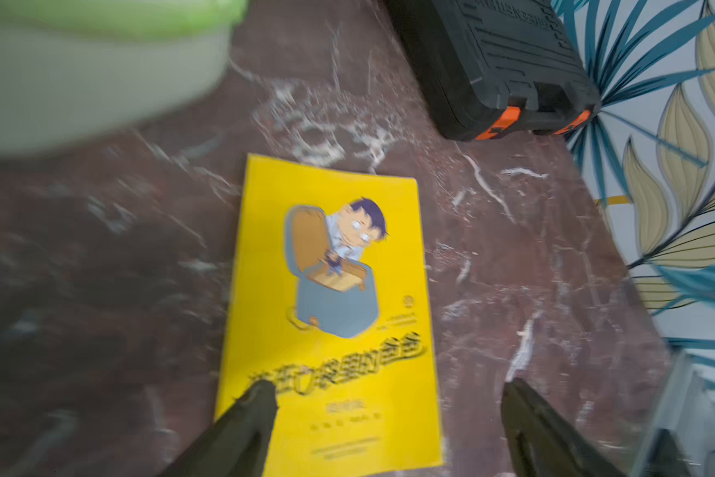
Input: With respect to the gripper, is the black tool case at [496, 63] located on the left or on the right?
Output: right
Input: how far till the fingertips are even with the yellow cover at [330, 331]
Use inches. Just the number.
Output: 3.5
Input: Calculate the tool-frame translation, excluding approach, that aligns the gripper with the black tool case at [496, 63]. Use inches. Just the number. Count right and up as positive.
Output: 5.2, 4.3
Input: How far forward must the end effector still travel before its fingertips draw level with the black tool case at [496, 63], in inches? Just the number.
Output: 12.5
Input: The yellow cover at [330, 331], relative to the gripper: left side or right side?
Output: left
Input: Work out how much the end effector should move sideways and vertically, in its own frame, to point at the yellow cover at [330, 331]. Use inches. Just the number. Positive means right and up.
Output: -1.7, -2.5
